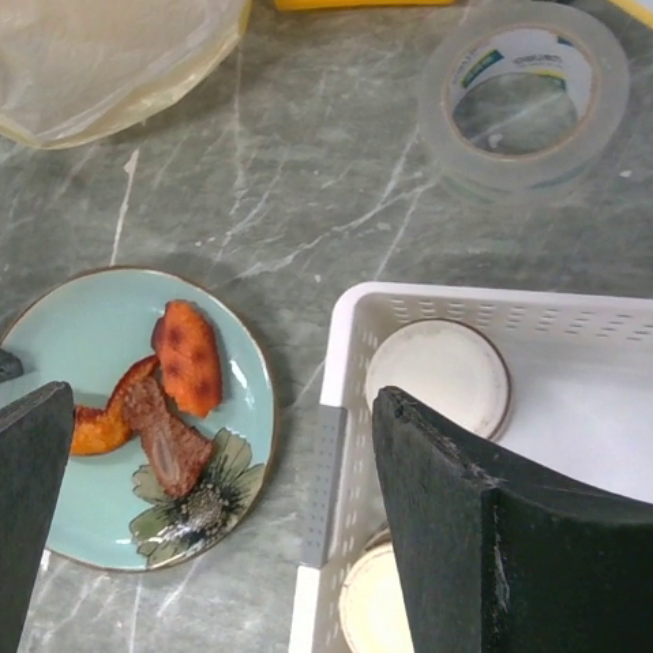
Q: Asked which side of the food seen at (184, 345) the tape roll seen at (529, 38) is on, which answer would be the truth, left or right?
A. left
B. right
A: B
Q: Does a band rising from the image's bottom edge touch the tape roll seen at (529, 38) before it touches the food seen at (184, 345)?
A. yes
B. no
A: B
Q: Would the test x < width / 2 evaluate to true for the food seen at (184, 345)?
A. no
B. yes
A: B
